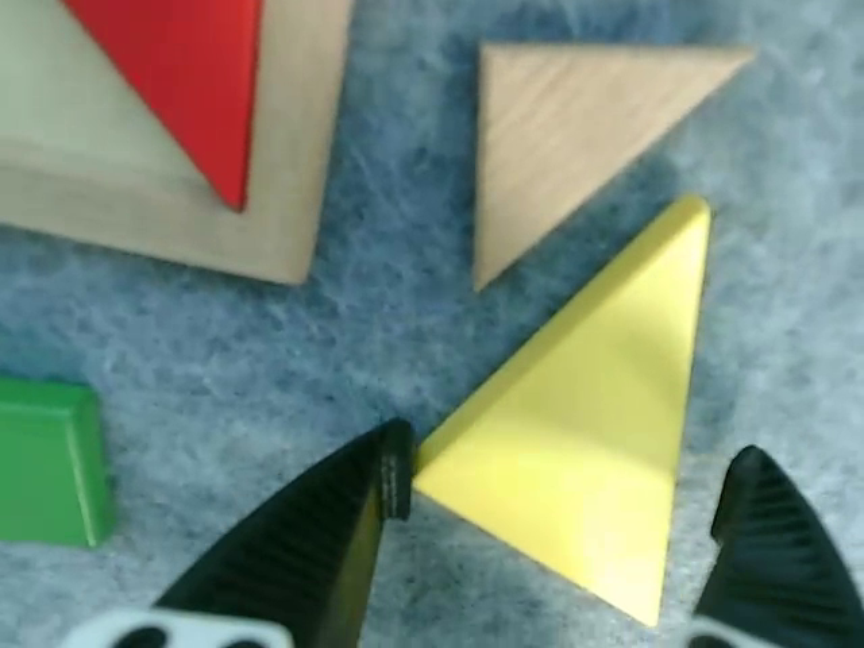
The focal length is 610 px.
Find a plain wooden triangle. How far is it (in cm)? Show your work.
Location: (567, 122)
Endpoints: (506, 43), (616, 173)
Span in pixels = sqrt((616 - 506)^2 + (173 - 43)^2) = 170 px
Real span: about 2.2 cm
Depth = focal length * real span / span in pixels = 610 * 2.2 / 170 = 7.9 cm
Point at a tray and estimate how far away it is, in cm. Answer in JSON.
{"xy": [292, 176], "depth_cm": 8.3}
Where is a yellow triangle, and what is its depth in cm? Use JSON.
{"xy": [594, 432], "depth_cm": 10.4}
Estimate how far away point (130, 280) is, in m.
0.100
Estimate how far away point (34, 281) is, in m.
0.100
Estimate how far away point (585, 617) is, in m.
0.143
